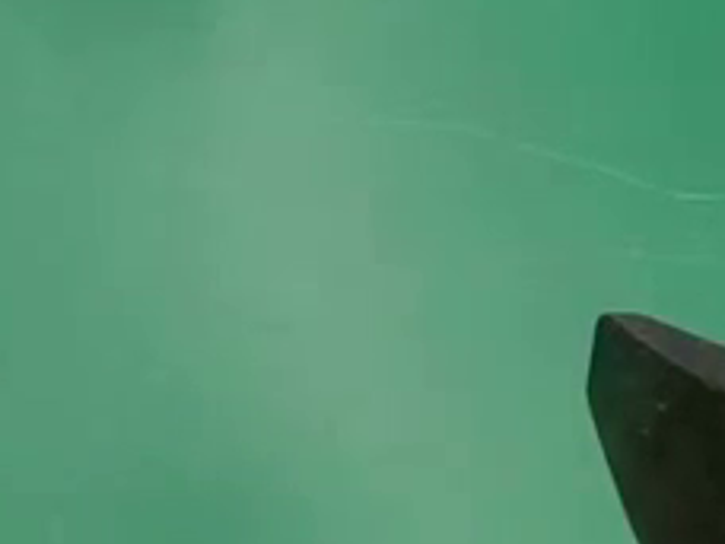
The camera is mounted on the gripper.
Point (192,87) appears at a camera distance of thirty-nine centimetres.
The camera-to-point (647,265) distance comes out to forty centimetres.
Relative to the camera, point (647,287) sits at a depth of forty centimetres.
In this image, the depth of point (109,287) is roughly thirty-seven centimetres.
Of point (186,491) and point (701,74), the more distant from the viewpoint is point (701,74).
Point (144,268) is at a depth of thirty-seven centimetres.
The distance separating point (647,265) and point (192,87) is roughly eighteen centimetres.
